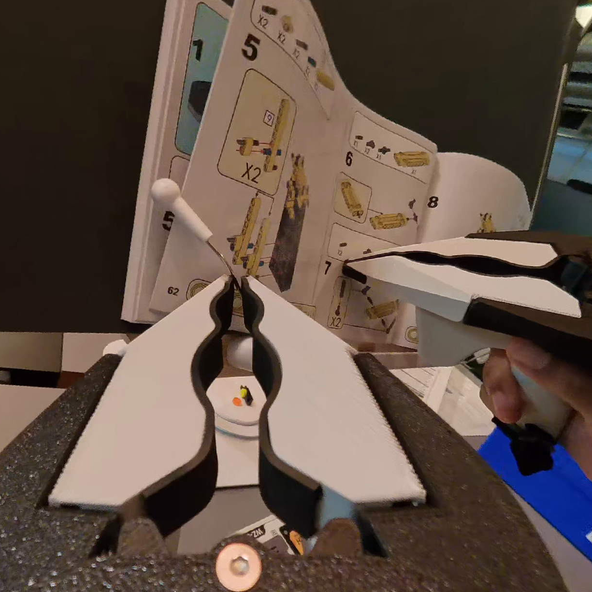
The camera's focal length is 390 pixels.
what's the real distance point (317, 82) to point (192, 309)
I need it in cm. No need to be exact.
Approximately 12 centimeters.
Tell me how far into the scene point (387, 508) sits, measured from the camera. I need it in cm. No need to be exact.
Approximately 6 centimeters.
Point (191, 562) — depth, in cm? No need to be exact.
Approximately 5 centimeters.
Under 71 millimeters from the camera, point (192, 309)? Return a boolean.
False
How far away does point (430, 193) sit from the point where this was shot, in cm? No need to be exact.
Approximately 26 centimeters.
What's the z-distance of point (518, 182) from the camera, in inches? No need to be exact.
Approximately 11 inches.
